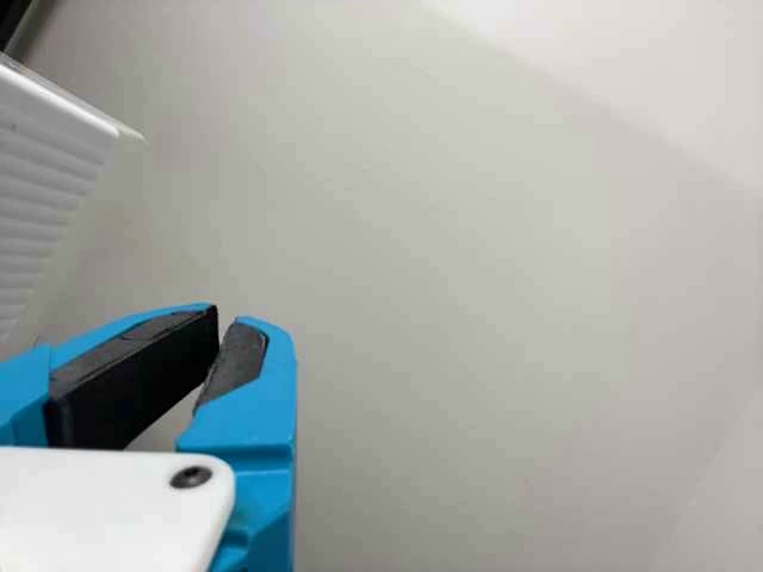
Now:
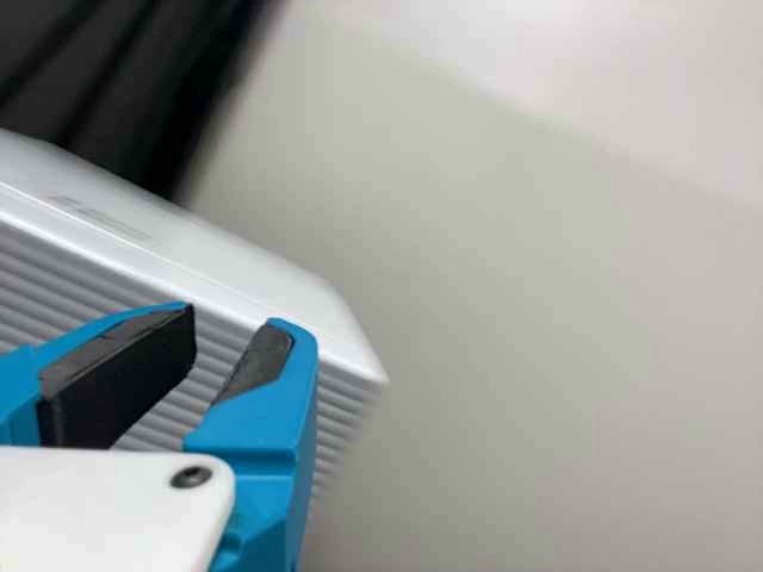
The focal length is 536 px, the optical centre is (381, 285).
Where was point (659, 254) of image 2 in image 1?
[532, 155]
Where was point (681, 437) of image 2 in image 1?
[538, 342]
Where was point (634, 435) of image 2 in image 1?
[493, 339]
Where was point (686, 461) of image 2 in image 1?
[540, 366]
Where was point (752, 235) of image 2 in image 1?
[622, 141]
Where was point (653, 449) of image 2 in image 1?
[511, 354]
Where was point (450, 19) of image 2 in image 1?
out of view
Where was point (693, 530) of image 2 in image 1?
[543, 434]
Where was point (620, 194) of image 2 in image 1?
[498, 90]
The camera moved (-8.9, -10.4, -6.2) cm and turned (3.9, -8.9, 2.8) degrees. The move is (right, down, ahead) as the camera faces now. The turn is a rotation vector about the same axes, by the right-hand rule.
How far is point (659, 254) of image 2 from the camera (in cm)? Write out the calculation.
Match in image 1: (532, 155)
Lens distortion: small
Without the rotation = (532, 155) rotated by (-3.9, 8.9, -2.8) degrees = (618, 177)
Parallax in y = 177 - 254 = -77 px
Pixels from centre = 177 - 285 = -108 px
Depth = (focal length · move down - pixels from centre · move ahead) / parallax = (536 · (-10.4) - (-108) · (-6.2)) / (-77) = (-5574.4 - 669.6) / (-77) = -6244 / (-77) = 81.1 cm
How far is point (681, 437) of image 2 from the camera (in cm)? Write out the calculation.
Match in image 1: (538, 342)
Lens distortion: small
Without the rotation = (538, 342) rotated by (-3.9, 8.9, -2.8) degrees = (639, 374)
Parallax in y = 374 - 437 = -63 px
Pixels from centre = 374 - 285 = 89 px
Depth = (focal length · move down - pixels from centre · move ahead) / parallax = (536 · (-10.4) - 89 · (-6.2)) / (-63) = (-5574.4 - (-551.8)) / (-63) = -5022.6 / (-63) = 79.7 cm
